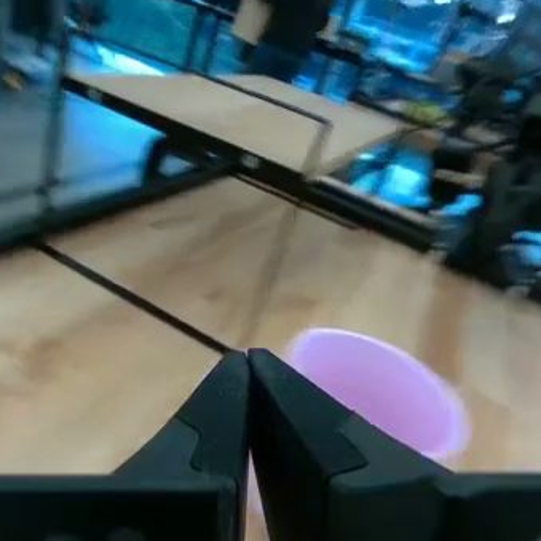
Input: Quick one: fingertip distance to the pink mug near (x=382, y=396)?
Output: My estimate: 205 mm.
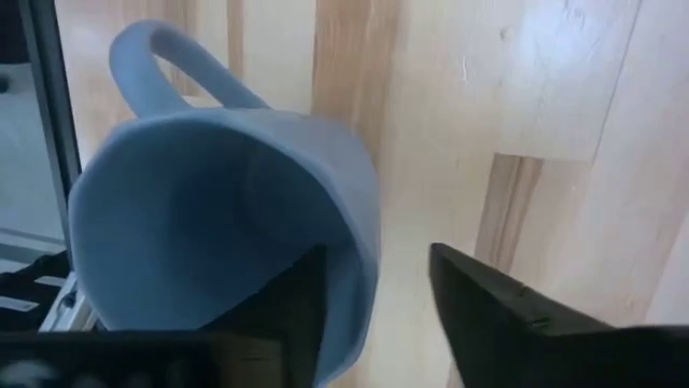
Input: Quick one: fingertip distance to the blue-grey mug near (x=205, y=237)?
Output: My estimate: 68 mm.
